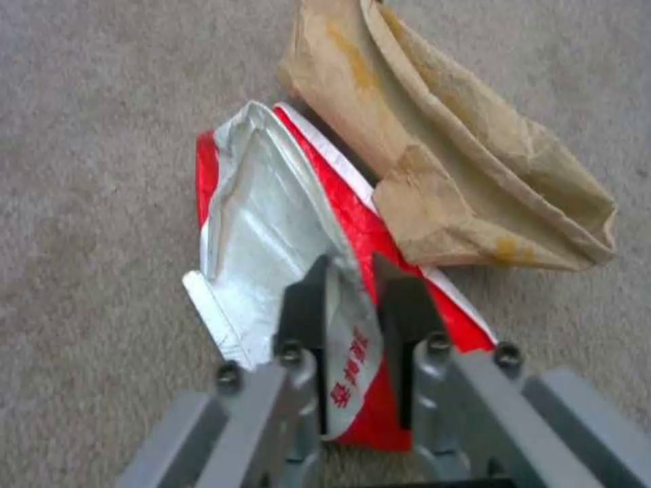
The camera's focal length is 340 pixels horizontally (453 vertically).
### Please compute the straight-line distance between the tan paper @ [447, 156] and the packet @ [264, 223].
Estimated: 0.089 metres.

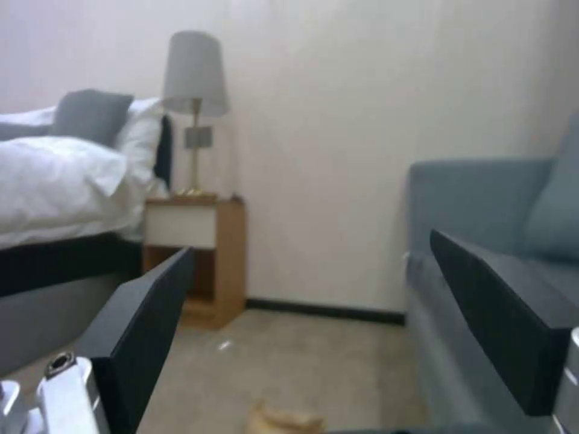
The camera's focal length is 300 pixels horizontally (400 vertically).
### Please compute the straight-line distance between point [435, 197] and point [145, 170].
Estimated: 1.406 metres.

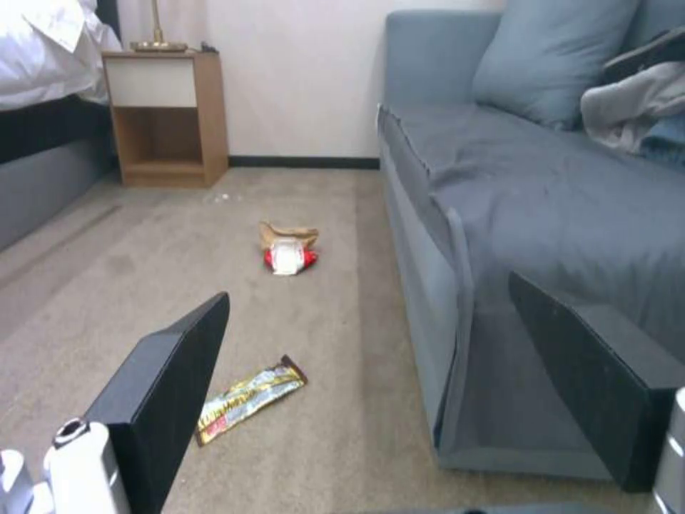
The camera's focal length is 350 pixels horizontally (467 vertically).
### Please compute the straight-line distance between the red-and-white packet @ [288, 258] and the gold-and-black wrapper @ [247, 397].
Estimated: 0.434 metres.

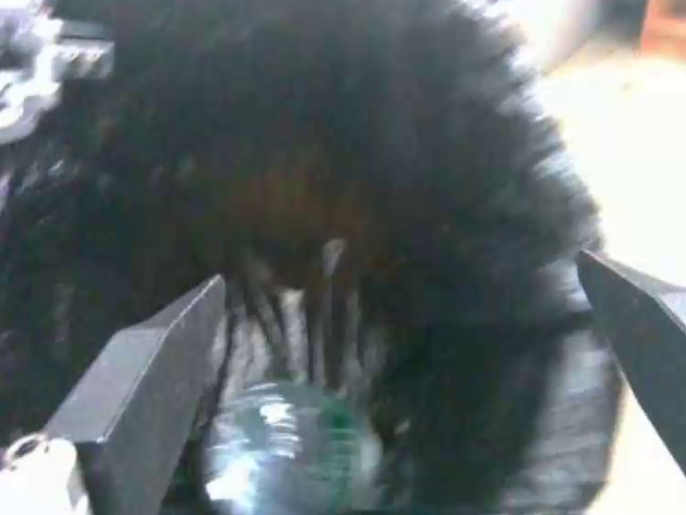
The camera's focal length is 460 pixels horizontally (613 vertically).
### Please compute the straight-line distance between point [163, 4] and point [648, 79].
Estimated: 1.379 metres.

